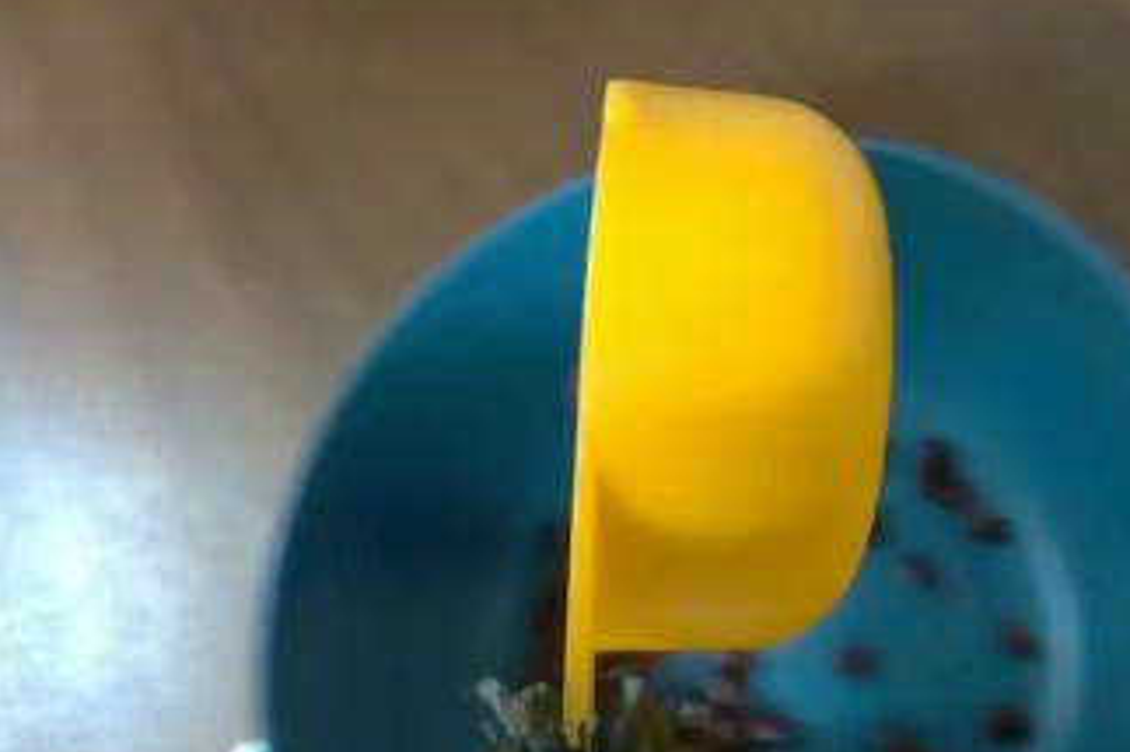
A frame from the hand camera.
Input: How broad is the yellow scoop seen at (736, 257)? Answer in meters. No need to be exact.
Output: roughly 0.03 m
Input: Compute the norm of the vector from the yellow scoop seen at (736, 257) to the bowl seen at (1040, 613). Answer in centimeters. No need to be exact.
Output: roughly 15 cm
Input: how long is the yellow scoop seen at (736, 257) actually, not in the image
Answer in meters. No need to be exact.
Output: roughly 0.06 m
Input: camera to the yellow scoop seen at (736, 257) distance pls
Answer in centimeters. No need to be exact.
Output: roughly 11 cm
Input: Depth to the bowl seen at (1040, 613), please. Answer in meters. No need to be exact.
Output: roughly 0.22 m
